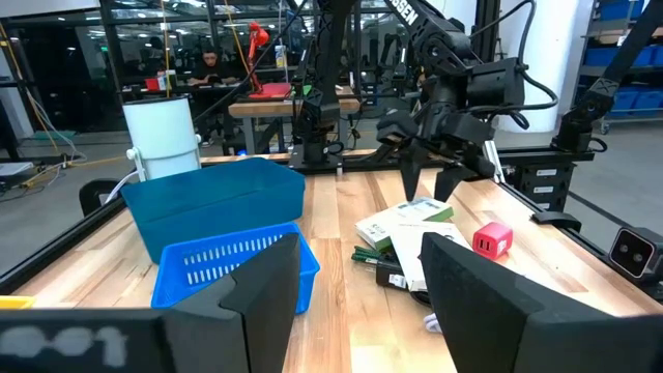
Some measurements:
Q: Is the point at (165, 147) further away from the camera than the point at (563, 190)? Return a boolean.
A: false
Q: Is the point at (477, 345) further away from the camera than the point at (330, 119)? Return a boolean.
A: false
Q: How much farther into the scene does the point at (134, 50) lie than the point at (363, 254)?
A: 3.663 meters
Q: Please report the distance between the lens and the point at (544, 177).
A: 0.784 meters
Q: The point at (563, 190) from the point at (363, 254), distance?
A: 0.637 meters
Q: how far between the point at (165, 147) and the point at (477, 345)
A: 0.603 meters
Q: Based on this photo, what's the distance between the point at (330, 119) and the point at (544, 177)?
A: 0.520 meters
